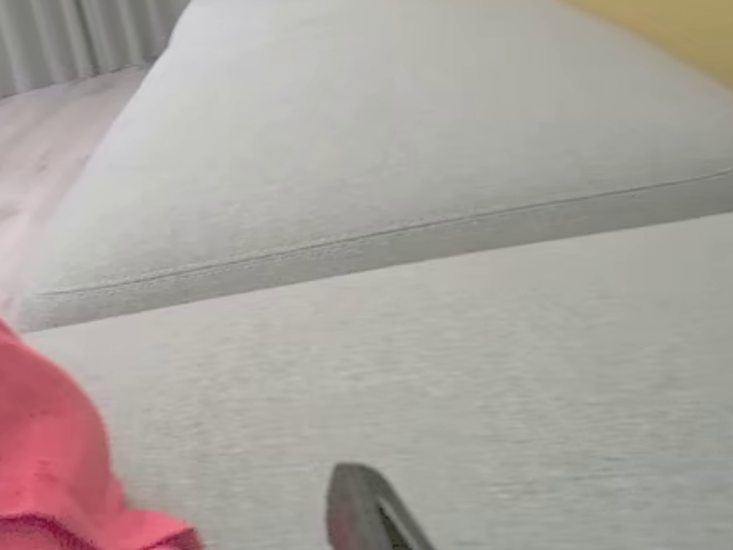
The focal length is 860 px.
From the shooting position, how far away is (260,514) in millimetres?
248

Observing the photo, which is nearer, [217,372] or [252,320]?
[217,372]

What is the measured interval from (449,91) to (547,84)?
70 millimetres

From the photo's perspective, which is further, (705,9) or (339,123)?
(705,9)

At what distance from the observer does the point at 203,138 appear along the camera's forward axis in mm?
756

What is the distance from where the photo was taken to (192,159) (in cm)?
71.1

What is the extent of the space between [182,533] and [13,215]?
6.403ft

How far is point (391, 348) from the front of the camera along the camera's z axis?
13.34 inches

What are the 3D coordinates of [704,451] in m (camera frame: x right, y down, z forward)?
(0.091, 0.050, 0.262)

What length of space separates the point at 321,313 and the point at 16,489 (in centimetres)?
21.0

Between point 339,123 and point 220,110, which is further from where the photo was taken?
point 220,110

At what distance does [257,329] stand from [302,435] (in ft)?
0.340

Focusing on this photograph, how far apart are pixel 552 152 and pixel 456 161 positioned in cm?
5.9

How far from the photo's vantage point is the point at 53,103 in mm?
3221

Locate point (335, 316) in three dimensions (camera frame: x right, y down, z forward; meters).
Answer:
(-0.013, 0.018, 0.379)

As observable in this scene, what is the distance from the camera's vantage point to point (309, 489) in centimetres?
25.8

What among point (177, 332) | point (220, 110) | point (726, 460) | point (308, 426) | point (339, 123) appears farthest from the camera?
point (220, 110)

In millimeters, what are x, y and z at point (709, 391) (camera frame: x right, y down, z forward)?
(101, 37, 289)

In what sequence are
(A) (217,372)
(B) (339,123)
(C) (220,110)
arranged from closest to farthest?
1. (A) (217,372)
2. (B) (339,123)
3. (C) (220,110)

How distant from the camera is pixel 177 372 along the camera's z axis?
0.342m

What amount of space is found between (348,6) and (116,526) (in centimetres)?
108.0

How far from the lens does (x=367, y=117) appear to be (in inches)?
27.73

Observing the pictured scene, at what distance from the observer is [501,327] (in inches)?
13.59
